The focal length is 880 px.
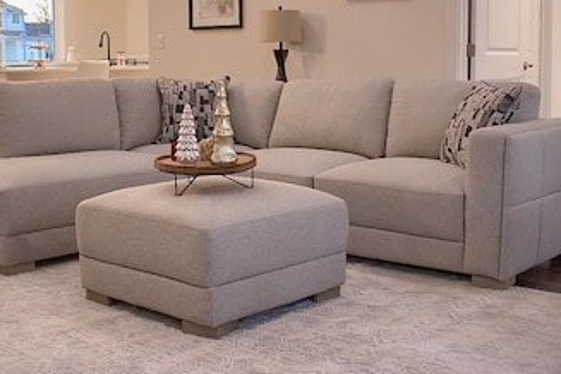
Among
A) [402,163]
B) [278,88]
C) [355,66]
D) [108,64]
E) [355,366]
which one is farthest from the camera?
[108,64]

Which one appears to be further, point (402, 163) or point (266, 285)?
point (402, 163)

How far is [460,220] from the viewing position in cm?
392

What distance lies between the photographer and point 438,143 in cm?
461

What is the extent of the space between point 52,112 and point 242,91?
1248 mm

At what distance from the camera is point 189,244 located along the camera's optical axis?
10.5ft

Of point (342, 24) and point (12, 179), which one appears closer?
point (12, 179)

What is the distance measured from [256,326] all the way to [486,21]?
3.61 metres

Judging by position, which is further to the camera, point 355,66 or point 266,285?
point 355,66

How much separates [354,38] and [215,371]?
4.11 m

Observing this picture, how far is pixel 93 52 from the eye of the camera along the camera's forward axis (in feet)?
41.1

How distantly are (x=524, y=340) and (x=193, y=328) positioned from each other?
3.91ft

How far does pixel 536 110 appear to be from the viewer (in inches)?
173

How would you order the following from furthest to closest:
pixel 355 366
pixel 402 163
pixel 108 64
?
pixel 108 64 → pixel 402 163 → pixel 355 366

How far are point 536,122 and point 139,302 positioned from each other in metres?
2.05

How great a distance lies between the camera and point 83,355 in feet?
10.0

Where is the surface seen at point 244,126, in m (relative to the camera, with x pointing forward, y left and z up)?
(5.51, 0.23, 0.38)

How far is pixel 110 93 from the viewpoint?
5.27 metres

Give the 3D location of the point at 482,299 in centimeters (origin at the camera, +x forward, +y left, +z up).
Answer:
(374, -84, -46)

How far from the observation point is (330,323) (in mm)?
3410

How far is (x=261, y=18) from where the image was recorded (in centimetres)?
666

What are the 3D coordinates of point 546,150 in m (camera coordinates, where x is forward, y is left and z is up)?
(4.02, -1.20, 0.17)

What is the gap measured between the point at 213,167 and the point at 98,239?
1.81 ft
